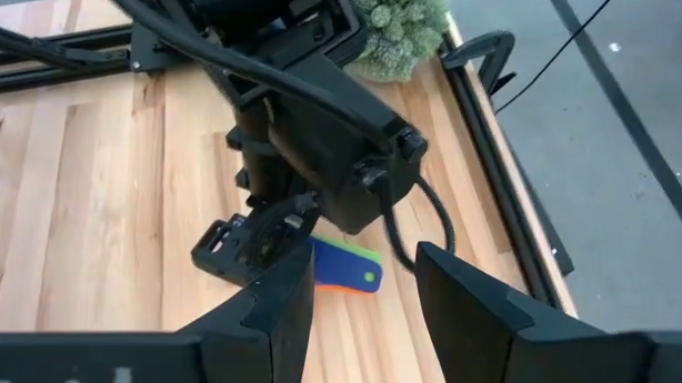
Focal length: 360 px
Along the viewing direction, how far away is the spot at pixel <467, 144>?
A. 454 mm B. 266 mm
A

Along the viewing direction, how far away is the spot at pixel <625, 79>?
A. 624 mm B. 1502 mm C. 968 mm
B

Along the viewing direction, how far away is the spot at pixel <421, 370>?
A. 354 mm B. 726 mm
A

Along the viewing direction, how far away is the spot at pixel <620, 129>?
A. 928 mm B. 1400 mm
B

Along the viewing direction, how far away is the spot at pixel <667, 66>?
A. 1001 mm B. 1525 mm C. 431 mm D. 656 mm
B

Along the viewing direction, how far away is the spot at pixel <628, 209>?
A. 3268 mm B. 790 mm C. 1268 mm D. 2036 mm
C

